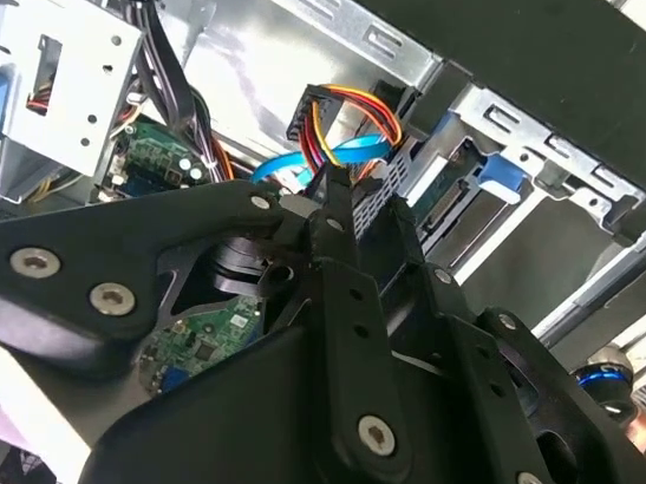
The distance from the camera to the spot at pixel [63, 52] is 15.2cm.
Measured point to point, the spot at pixel [447, 10] and the spot at pixel [454, 267] are 11.0cm apart.
The direct distance between the spot at pixel [508, 183] and the spot at pixel [488, 303] works out to 12.9cm.
From the viewpoint of this photo, the spot at pixel [470, 157] is 18.3cm away.
The spot at pixel [508, 183] sits 17.3cm from the camera.
The spot at pixel [454, 267] appears at a camera distance of 20.6cm.
The straight-line distance between the spot at pixel [63, 52] and the spot at pixel [439, 338] is 14.8cm.
